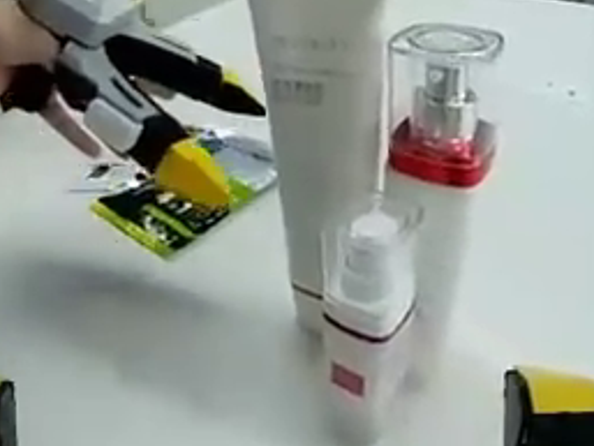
Pixel (x=28, y=218) has a depth from the camera of 386 mm.
In the real scene, pixel (x=28, y=218) and pixel (x=93, y=169) are separated by 87 mm, point to point.
Relative to the camera, pixel (x=574, y=354) sits at a depth of 238 mm.
Given pixel (x=576, y=31) and pixel (x=156, y=190), the farther one from the lens is pixel (x=576, y=31).
The distance from pixel (x=160, y=241) to pixel (x=574, y=354) is 286 mm.
Measured from the camera, pixel (x=93, y=169) is 447 mm away.
Out of pixel (x=56, y=135) and pixel (x=160, y=241), closest to the camera is pixel (x=160, y=241).
